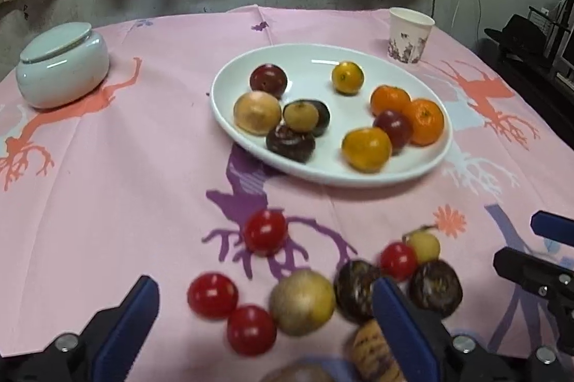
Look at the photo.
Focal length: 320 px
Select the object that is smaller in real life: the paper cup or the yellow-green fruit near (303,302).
The yellow-green fruit

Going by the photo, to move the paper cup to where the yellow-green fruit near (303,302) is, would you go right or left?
Left

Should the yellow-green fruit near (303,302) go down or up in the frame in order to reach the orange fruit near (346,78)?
Up

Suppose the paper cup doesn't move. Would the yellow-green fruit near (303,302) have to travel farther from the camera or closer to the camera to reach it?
Farther

